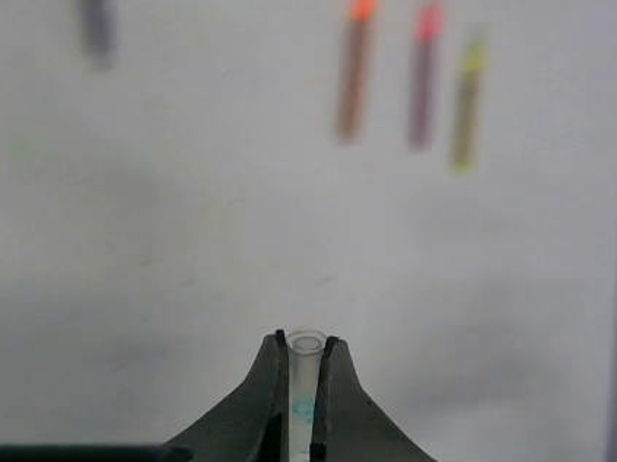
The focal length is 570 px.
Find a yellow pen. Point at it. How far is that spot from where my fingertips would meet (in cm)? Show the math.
Where the fingertips would meet: at (313, 350), depth ~ 14.9 cm
Yellow pen: at (476, 53), depth ~ 43.1 cm
Ahead = object depth - fingertip depth = 43.1 - 14.9 = 28.2 cm
Right of the fingertips ~ 11.2 cm
Down from the fingertips ~ -19.2 cm
Distance = sqrt(ahead**2 + right**2 + down**2) = sqrt(28.2**2 + 11.2**2 + (-19.2)**2) = 35.9 cm
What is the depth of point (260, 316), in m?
0.32
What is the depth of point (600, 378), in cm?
63.4
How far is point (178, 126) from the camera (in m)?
0.28
